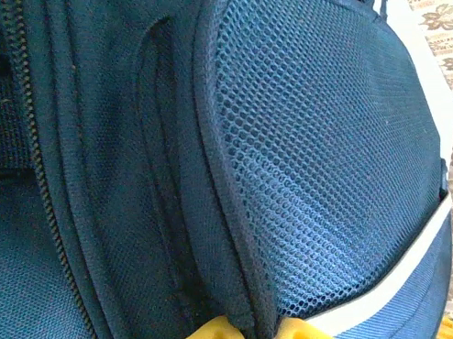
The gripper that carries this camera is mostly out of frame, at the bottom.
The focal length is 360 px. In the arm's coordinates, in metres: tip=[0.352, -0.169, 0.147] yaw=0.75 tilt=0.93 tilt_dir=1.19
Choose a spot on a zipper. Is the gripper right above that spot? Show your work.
Zipper: at (23, 76)
Where the gripper would land: (209, 319)
Error right in the image ≈ -0.034 m
Error up in the image ≈ 0.070 m
Image right, in the arm's axes = (cos(yaw), sin(yaw)) = (cos(0.75), sin(0.75)) = (0.732, 0.682)
Image up, in the arm's axes = (-sin(yaw), cos(yaw)) = (-0.682, 0.732)
Move = error right · image right + error up · image up = -0.034 · (0.732, 0.682) + 0.070 · (-0.682, 0.732) = (-0.073, 0.028) m
Goal = tip + move = (0.352, -0.169) + (-0.073, 0.028) = (0.279, -0.141) m
Length of the move = √((-0.073)² + 0.028²) = 0.078 m
Lined up (within 0.02 m)? 0.078 ≥ 0.02, so no
